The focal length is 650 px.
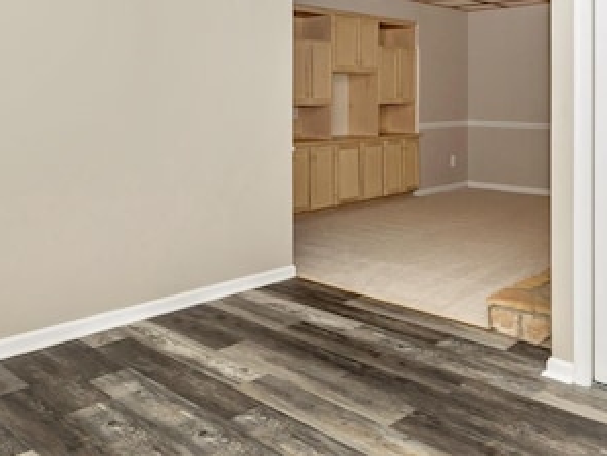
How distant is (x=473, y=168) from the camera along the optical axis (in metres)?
9.31

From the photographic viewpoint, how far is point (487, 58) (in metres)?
8.86

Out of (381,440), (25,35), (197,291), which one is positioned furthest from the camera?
(197,291)

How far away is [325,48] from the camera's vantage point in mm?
7069

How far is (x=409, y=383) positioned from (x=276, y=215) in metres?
1.97

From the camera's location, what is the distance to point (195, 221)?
4.31 metres

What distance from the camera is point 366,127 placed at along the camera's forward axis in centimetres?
800

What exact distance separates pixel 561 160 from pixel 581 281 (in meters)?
0.56

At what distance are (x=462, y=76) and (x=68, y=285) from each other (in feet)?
22.5

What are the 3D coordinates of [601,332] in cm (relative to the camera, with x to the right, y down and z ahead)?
(136, 47, 292)

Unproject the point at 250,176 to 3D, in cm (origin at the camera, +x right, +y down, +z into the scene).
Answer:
(-34, -37, 455)

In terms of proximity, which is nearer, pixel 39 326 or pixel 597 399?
pixel 597 399

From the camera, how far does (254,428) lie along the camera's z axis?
2.76 m

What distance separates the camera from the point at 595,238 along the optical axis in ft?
9.42

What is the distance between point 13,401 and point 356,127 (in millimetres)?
5616

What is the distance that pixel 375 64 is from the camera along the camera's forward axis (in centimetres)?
768

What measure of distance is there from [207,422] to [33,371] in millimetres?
1086

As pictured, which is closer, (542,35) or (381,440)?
(381,440)

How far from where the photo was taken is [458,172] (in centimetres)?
922

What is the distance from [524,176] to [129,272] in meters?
6.21

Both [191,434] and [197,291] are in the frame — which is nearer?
[191,434]

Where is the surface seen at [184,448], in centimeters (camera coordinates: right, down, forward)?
(-42, 80, 265)

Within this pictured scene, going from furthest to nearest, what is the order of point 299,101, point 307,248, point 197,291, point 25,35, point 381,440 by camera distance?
1. point 299,101
2. point 307,248
3. point 197,291
4. point 25,35
5. point 381,440
